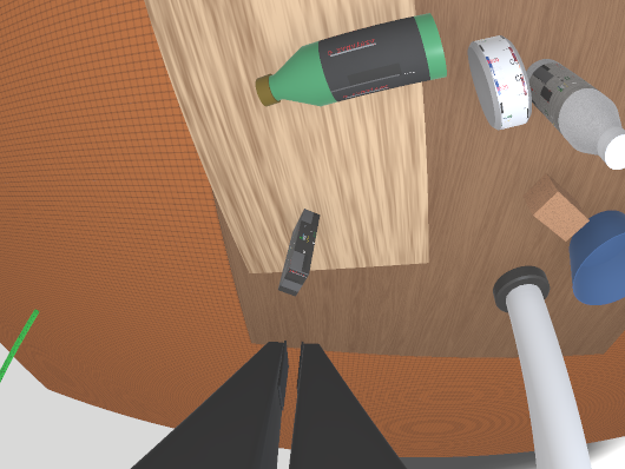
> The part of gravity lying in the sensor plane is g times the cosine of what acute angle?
48°.
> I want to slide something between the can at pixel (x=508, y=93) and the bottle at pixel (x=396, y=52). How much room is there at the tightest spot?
28 millimeters.
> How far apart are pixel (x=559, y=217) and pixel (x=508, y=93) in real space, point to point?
200 millimeters.
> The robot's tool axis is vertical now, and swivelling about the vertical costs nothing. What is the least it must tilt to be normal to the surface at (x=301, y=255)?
90°.
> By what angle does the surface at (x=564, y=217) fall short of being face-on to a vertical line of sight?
0°.
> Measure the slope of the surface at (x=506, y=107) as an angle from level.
11°.
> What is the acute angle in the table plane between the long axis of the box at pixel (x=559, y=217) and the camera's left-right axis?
27°.
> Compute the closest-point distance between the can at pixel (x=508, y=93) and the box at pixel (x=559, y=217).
107 millimeters.
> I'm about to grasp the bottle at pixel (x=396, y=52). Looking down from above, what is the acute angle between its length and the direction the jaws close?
20°.
